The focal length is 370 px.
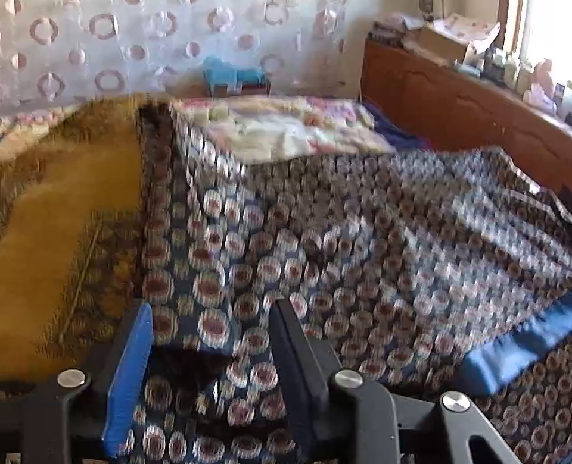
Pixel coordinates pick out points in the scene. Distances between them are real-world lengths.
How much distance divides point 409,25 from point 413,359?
2.123 m

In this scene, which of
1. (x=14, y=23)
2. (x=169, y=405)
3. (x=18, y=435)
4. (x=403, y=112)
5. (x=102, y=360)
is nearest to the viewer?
(x=18, y=435)

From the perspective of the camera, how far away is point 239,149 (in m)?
1.020

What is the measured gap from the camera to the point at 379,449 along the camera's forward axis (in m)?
0.058

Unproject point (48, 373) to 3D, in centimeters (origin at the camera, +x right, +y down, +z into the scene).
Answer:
(-10.4, 6.7, 13.2)

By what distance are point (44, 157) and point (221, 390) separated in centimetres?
23.9

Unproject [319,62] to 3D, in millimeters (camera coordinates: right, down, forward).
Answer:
(234, -1002, 2043)

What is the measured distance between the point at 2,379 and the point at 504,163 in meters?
0.583

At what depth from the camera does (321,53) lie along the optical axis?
2012mm

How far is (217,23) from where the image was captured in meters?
1.725

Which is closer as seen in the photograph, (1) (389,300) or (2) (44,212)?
(2) (44,212)

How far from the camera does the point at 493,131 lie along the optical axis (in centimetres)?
142.7

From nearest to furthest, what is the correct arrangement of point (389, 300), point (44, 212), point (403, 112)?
1. point (44, 212)
2. point (389, 300)
3. point (403, 112)

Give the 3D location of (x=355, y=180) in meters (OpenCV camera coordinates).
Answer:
(0.071, -0.051, 0.366)

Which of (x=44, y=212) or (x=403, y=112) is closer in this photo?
(x=44, y=212)

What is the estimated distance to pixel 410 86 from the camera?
6.062 feet

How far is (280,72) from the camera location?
1997mm

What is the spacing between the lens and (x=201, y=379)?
16.5 centimetres

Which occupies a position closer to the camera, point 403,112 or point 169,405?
point 169,405

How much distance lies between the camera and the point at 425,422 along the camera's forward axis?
0.071m

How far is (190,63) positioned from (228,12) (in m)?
0.357

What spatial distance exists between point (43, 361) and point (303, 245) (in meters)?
0.186

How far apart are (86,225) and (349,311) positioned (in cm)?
17.3
